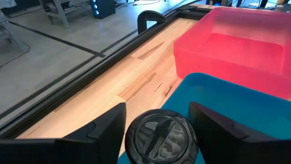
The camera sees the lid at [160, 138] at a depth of 3 inches.
